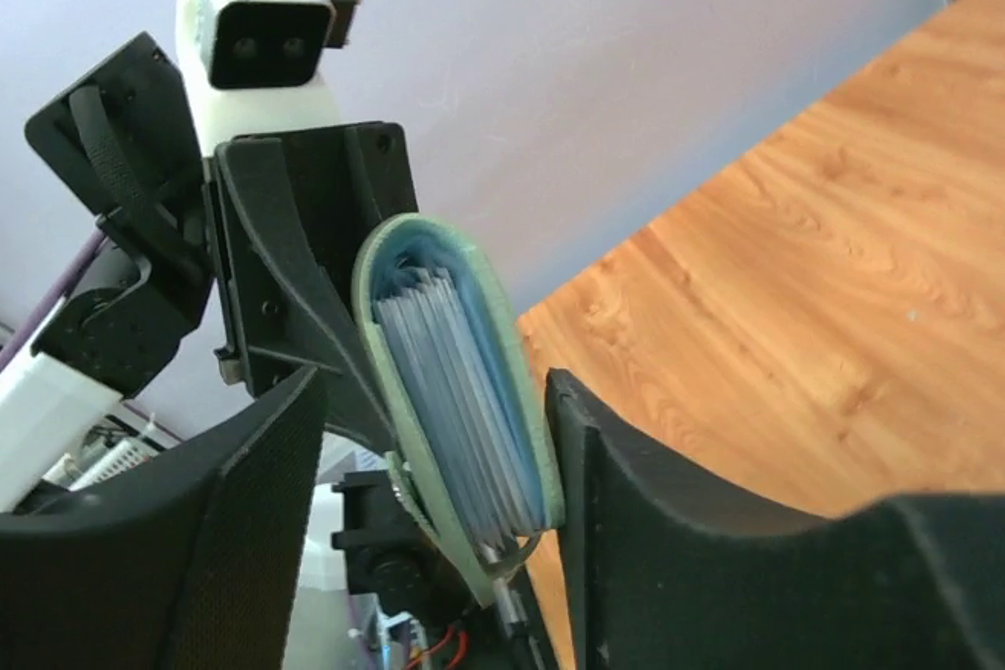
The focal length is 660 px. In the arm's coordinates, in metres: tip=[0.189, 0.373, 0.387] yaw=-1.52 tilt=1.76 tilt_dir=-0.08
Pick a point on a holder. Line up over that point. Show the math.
Holder: pixel (389, 349)
Spot straight below the gripper: below the image
Offset right in the image ~ -0.004 m
Offset up in the image ~ 0.002 m
Image right, in the arm's axes = (cos(yaw), sin(yaw)) = (cos(-1.52), sin(-1.52)) = (0.051, -0.999)
Image up, in the arm's axes = (-sin(yaw), cos(yaw)) = (0.999, 0.051)
Move = offset right * image right + offset up * image up = -0.004 * (0.051, -0.999) + 0.002 * (0.999, 0.051) = (0.002, 0.004) m
Target = tip + move = (0.189, 0.373) + (0.002, 0.004) = (0.191, 0.377) m
Distance to move = sqrt(0.002**2 + 0.004**2) = 0.004 m
Lined up before moving (within 0.02 m)? 0.004 < 0.02, so yes
